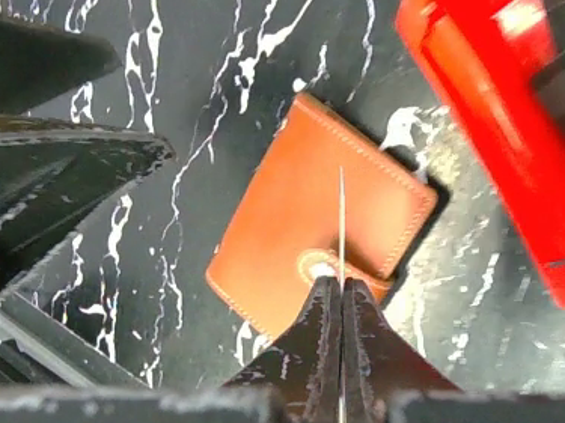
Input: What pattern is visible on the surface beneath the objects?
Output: The dark surface has irregular white veins resembling marble.
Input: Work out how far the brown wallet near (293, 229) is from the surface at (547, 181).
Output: 124 millimeters.
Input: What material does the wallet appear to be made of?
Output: Leather or imitation leather
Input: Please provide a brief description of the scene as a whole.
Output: A closed wallet with a snap-fastened tab lies on a flat surface. A bright red object is partly visible at the upper right, and dark objects occupy the left side. Dark gripper parts extend into view from the bottom edge.
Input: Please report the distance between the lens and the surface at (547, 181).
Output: 177 millimeters.
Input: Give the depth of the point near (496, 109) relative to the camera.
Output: 183 millimeters.
